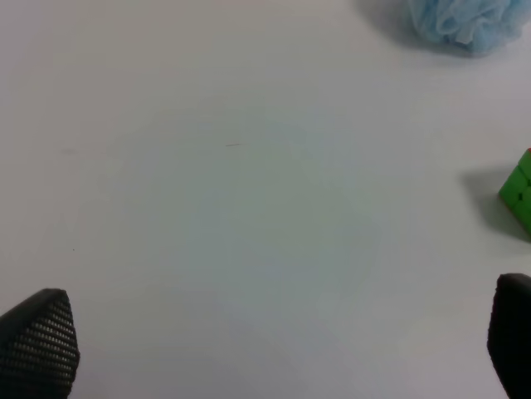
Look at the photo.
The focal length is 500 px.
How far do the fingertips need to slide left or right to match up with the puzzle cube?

20.2 centimeters to the right

